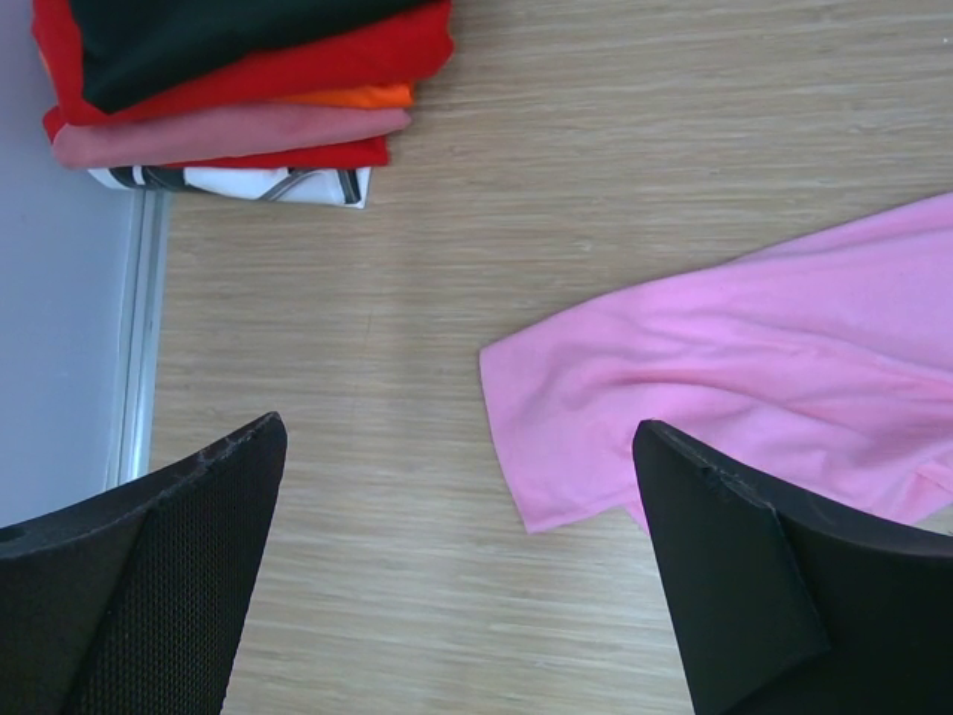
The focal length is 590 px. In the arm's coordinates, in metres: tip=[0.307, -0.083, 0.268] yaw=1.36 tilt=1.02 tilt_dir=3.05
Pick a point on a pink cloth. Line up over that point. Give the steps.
Pink cloth: at (259, 127)
Where the gripper would land: (544, 436)
Offset right in the picture ~ -0.177 m
Offset up in the picture ~ 0.203 m
Picture right, in the arm's axes = (cos(yaw), sin(yaw)) = (cos(1.36), sin(1.36)) = (0.209, 0.978)
Picture up, in the arm's axes = (-sin(yaw), cos(yaw)) = (-0.978, 0.209)
Move = offset right * picture right + offset up * picture up = -0.177 * (0.209, 0.978) + 0.203 * (-0.978, 0.209) = (-0.236, -0.131) m
Target = tip + move = (0.307, -0.083) + (-0.236, -0.131) = (0.071, -0.214) m
Distance to move = sqrt((-0.236)**2 + (-0.131)**2) = 0.270 m
Lined up to begin with (within 0.02 m)? 0.270 >= 0.02, so no
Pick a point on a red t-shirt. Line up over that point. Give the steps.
Red t-shirt: at (408, 45)
Where the gripper would land: (544, 436)
Offset right in the picture ~ -0.069 m
Offset up in the picture ~ 0.233 m
Picture right, in the arm's axes = (cos(yaw), sin(yaw)) = (cos(1.36), sin(1.36)) = (0.209, 0.978)
Picture up, in the arm's axes = (-sin(yaw), cos(yaw)) = (-0.978, 0.209)
Move = offset right * picture right + offset up * picture up = -0.069 * (0.209, 0.978) + 0.233 * (-0.978, 0.209) = (-0.242, -0.019) m
Target = tip + move = (0.307, -0.083) + (-0.242, -0.019) = (0.065, -0.102) m
Distance to move = sqrt((-0.242)**2 + (-0.019)**2) = 0.243 m
Lined up to begin with (within 0.02 m)? 0.243 >= 0.02, so no
